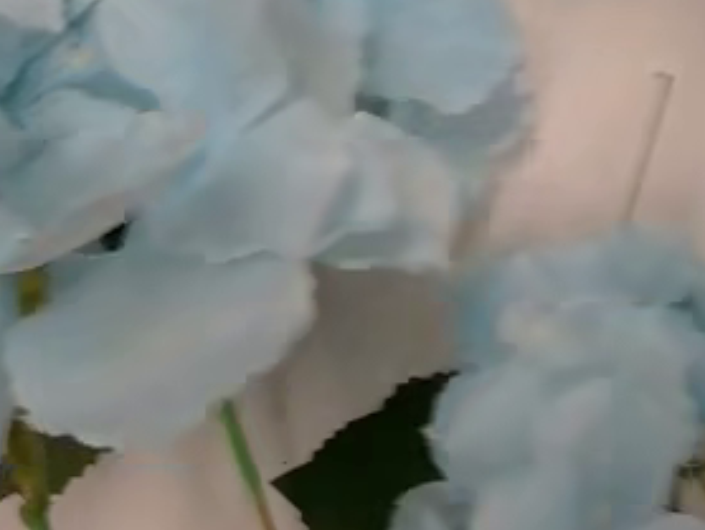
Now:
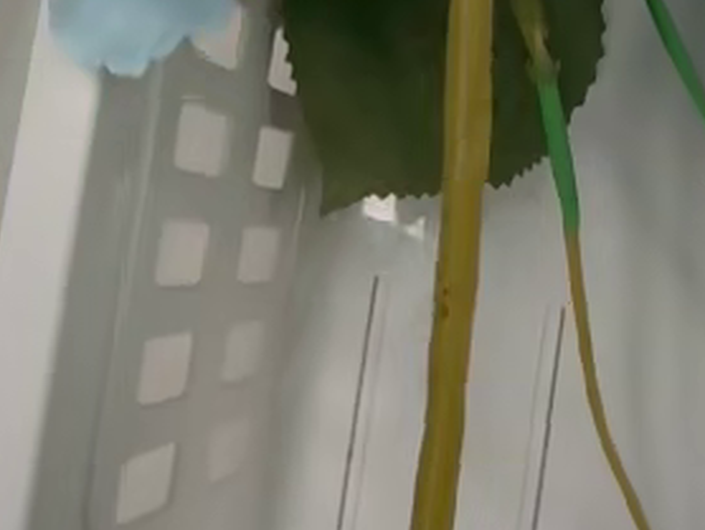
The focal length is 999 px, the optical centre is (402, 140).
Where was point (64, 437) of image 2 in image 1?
out of view
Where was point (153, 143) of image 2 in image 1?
out of view
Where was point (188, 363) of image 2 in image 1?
out of view
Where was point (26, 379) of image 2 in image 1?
out of view
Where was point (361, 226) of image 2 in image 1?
out of view
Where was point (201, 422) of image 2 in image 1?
out of view
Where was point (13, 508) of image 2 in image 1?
out of view
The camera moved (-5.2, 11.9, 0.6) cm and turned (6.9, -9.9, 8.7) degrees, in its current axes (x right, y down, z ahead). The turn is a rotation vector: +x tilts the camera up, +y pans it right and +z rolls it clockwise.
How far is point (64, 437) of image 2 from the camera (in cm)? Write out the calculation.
In image 1: out of view, so can't triangulate
Estimated depth ≈ 18.8 cm
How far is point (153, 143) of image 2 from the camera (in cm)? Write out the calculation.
In image 1: out of view, so can't triangulate
Estimated depth ≈ 20.3 cm
